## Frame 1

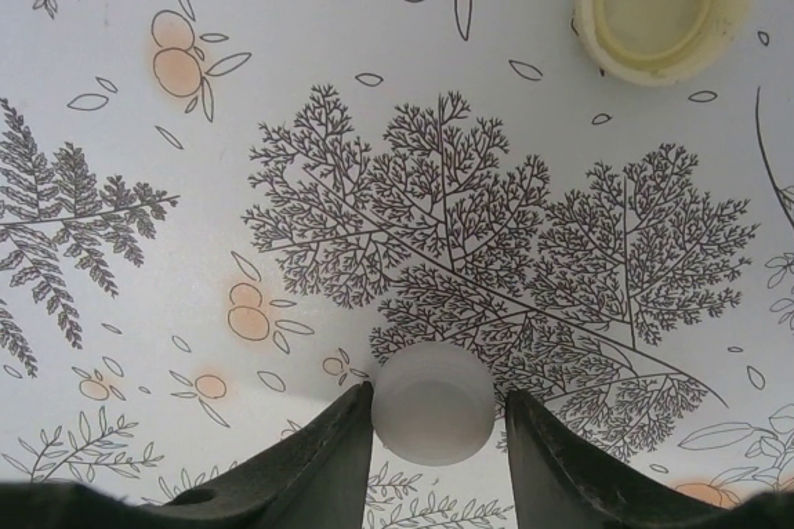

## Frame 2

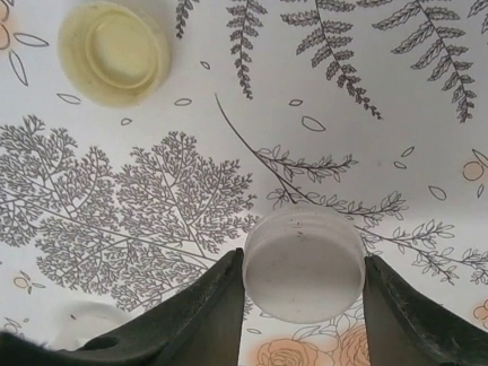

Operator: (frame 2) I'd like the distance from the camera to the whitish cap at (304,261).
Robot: About 134 millimetres
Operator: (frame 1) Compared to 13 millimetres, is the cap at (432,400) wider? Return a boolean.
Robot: True
